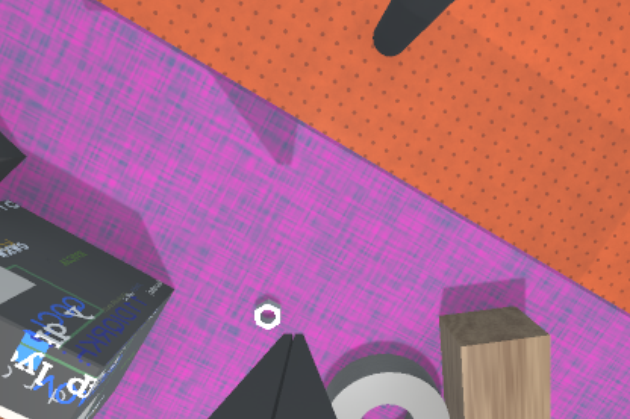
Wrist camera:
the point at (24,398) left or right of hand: left
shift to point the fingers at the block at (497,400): right 4 inches and down 2 inches
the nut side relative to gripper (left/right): left
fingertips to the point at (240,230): 4 inches
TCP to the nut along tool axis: 4 inches
